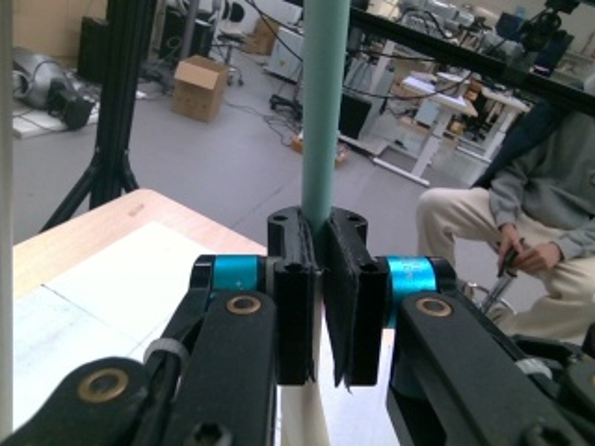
[INFO] the point at (285, 205) depth (metres): 2.161
[INFO] camera-to-seated person at pixel (571, 186) distance (metres): 1.379
[INFO] closest to lens, the teal handle at pixel (324, 103) or the point at (190, 339): point at (190, 339)
[INFO] nearer the camera, the point at (396, 303) or the point at (406, 28): point at (396, 303)
[INFO] distance camera to the point at (542, 417) (metres): 0.050
[INFO] farther of the point at (205, 99) and the point at (538, 173): point at (205, 99)
